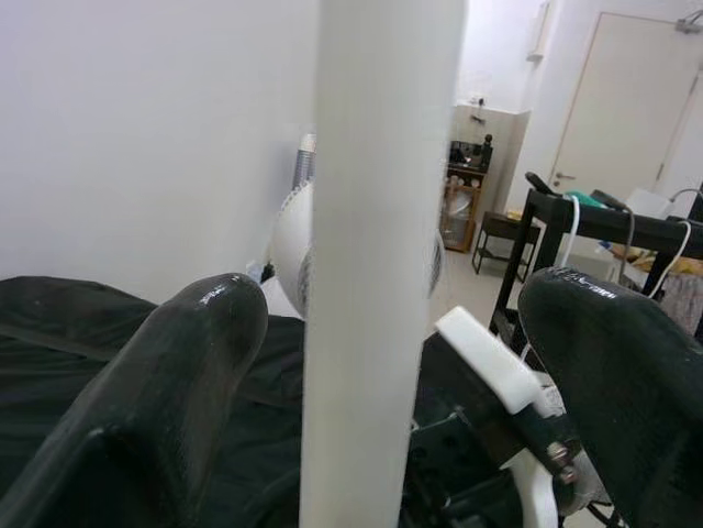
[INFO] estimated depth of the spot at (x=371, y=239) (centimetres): 7
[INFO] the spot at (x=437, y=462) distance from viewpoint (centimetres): 16
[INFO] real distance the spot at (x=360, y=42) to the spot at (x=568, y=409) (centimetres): 8
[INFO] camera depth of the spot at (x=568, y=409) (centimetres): 9
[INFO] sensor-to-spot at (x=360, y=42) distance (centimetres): 6
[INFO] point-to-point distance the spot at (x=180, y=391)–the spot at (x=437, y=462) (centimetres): 12
